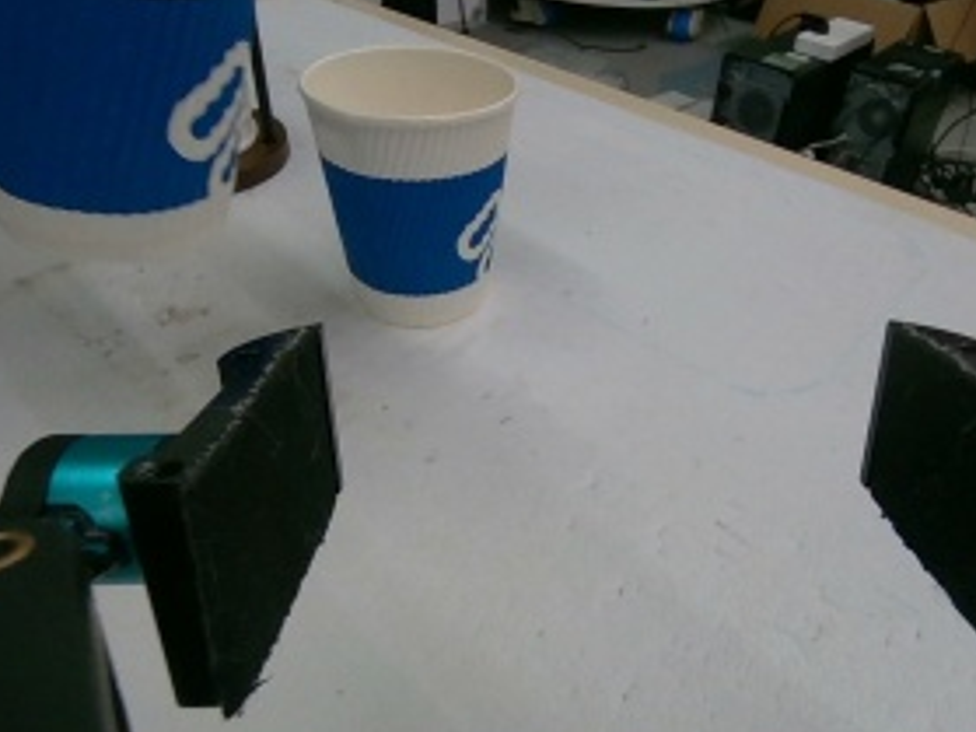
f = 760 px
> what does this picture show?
A gripper's open black fingers over a white table with blue-and-white paper cups on it.
> In the real world, how wide is the upright cup seen at 411,180?
Maybe 6.4 cm.
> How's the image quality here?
Slightly soft and grainy, dim indoor light
> Length of the upright cup seen at 411,180 (longest side)?
About 11.0 cm, I think.
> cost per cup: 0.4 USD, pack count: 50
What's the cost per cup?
Each cup costs 0.4 USD.
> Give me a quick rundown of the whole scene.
Two paper cups with blue bands and white lettering stand on a scuffed white tabletop, one of them cut off at the upper left. Two black gripper fingers reach in from the left and right, with a teal metallic part behind the left one. Beyond the table edge there is some black equipment and cabling on the floor.
